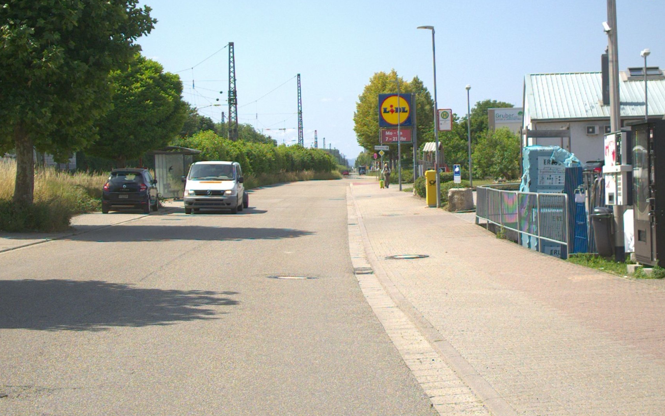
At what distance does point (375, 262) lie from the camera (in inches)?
917

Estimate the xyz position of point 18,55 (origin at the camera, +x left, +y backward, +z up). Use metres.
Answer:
(7.40, -31.38, 3.57)

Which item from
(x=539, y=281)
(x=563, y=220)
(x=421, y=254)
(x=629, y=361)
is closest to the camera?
(x=629, y=361)

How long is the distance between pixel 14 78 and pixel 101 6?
10.6ft

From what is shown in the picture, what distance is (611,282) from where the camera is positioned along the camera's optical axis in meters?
16.9

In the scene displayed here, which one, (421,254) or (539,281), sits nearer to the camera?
(539,281)

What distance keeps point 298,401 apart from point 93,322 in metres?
5.45

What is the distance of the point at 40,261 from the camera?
2330 centimetres

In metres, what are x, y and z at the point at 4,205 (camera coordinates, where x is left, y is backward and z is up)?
(8.45, -34.27, 0.06)

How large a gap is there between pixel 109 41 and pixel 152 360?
78.4ft

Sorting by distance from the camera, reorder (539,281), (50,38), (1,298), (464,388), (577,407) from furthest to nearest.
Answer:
(50,38) > (539,281) > (1,298) > (464,388) > (577,407)

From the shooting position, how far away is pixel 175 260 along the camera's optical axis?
23.3 m

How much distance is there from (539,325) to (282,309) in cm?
355

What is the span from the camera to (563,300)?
15199mm

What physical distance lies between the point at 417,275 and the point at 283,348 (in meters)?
8.05

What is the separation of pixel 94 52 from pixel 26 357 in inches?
886

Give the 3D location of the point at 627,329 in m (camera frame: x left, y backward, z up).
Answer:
(-2.70, -12.27, -1.11)

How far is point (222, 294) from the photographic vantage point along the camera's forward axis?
17130mm

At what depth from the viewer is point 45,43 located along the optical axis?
31302mm

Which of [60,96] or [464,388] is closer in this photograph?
[464,388]

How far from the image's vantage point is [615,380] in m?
9.45

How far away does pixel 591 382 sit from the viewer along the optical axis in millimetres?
9479

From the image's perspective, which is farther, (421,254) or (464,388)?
(421,254)
